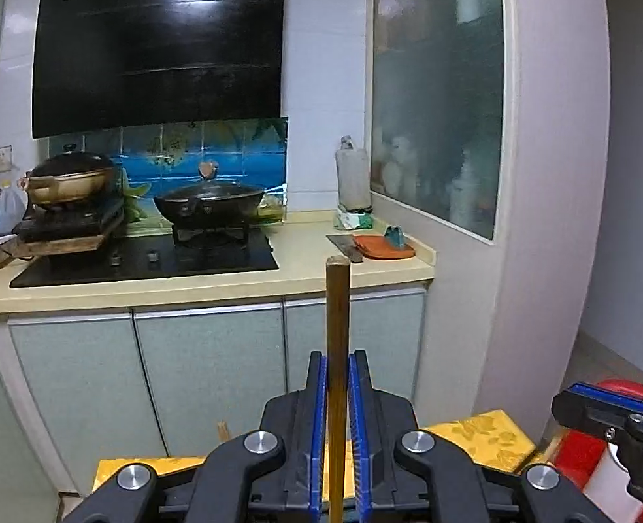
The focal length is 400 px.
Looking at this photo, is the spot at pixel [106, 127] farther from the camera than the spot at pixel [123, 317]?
Yes.
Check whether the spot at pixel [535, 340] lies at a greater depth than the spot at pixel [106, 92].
No.
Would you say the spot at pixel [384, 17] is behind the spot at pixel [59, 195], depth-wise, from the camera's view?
Yes.
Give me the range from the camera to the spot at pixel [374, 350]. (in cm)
106.7 cm.
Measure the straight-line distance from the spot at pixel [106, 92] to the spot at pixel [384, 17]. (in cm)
95.4 cm.
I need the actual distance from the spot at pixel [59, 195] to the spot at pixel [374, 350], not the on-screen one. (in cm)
95.2 cm.
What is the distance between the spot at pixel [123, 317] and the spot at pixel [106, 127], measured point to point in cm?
63.9 cm.
